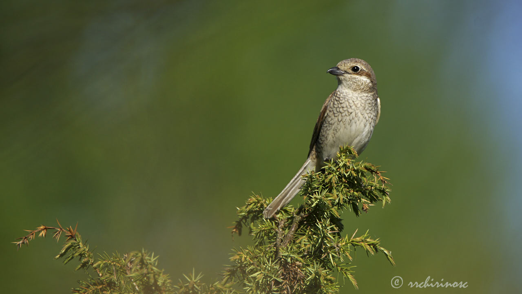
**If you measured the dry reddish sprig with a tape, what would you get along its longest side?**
5.4 cm

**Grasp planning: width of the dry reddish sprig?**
1.5 cm

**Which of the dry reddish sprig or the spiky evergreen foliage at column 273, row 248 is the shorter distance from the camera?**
The dry reddish sprig

